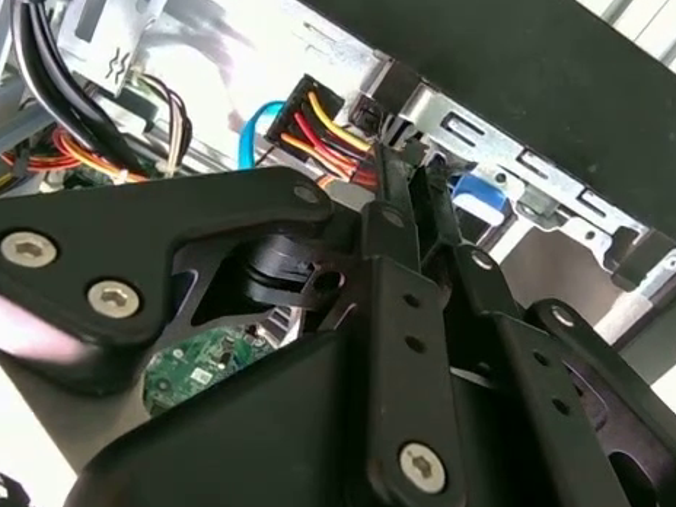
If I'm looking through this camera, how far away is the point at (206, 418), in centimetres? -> ~6.6 cm
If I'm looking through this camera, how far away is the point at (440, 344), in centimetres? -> ~8.5 cm
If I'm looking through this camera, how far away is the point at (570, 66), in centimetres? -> ~14.0 cm
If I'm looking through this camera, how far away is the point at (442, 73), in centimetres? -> ~14.4 cm
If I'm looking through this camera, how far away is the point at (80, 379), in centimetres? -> ~6.9 cm
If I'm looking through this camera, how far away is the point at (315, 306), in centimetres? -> ~11.3 cm
